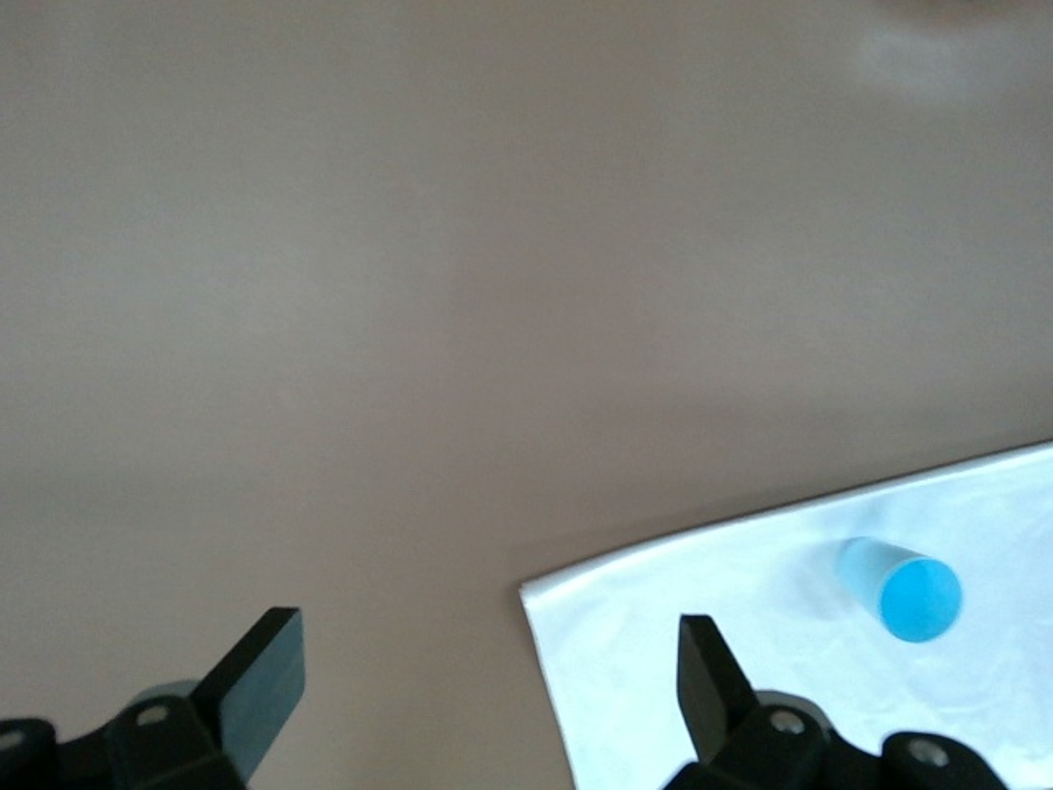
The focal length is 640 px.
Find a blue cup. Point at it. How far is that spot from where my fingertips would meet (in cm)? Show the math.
Where the fingertips would meet: pixel (491, 643), depth ≈ 16.4 cm
Blue cup: pixel (900, 585), depth ≈ 51.6 cm
Forward = object depth - fingertip depth = 51.6 - 16.4 = 35.2 cm
Right of the fingertips ≈ 31.2 cm
Down from the fingertips ≈ 8.7 cm
Distance = sqrt(forward^2 + right^2 + down^2) = sqrt(35.2^2 + 31.2^2 + 8.7^2) = 47.8 cm
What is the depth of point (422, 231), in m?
0.558
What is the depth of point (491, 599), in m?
0.597
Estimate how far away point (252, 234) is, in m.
0.550
